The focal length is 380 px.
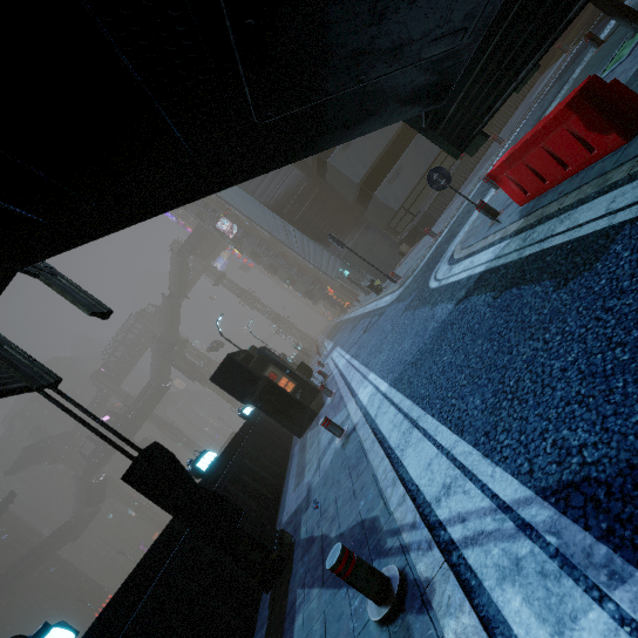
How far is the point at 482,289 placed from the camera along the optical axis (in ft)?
20.8

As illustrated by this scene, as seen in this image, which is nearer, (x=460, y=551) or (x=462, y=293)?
(x=460, y=551)

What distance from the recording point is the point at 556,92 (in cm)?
1254

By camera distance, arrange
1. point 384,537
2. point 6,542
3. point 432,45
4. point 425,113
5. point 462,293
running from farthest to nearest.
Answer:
point 6,542 → point 462,293 → point 425,113 → point 384,537 → point 432,45

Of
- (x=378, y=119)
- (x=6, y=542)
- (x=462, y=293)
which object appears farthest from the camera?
(x=6, y=542)

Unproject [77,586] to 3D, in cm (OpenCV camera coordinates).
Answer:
(-3872, 4308, 6069)

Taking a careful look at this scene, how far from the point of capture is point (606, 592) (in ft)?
5.99

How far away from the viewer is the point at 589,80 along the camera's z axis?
465cm

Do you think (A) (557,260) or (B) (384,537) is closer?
(B) (384,537)

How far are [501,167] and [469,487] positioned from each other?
19.3 ft

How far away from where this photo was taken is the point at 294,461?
11690mm

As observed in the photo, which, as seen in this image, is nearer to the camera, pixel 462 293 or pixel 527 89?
pixel 462 293

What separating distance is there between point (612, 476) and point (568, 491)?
30cm

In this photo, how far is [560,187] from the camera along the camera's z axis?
6016 millimetres

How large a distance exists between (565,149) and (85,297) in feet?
24.2

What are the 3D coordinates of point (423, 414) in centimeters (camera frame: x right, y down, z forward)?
(145, 132, 517)

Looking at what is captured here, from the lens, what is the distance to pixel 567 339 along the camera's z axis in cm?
339

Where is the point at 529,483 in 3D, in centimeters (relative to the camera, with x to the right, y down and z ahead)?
(152, 119, 270)

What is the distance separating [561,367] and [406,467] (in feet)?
7.50

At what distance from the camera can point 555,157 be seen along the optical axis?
5.82 metres

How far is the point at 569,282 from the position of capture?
3.99 m

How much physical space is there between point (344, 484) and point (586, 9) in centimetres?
2826

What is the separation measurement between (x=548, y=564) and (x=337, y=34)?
13.0 ft
